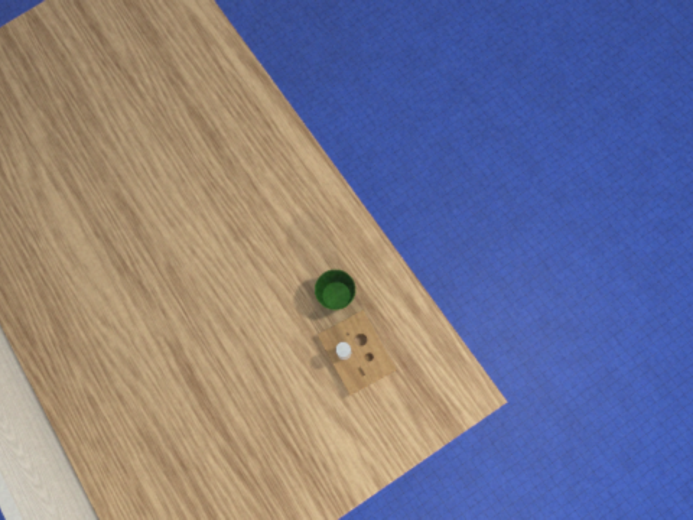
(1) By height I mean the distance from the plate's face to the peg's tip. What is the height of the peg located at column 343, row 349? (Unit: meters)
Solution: 0.043
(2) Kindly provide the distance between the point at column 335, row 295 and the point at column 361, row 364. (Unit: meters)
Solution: 0.129
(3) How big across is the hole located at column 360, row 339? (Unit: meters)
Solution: 0.022
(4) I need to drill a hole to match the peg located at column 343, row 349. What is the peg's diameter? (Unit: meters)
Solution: 0.023
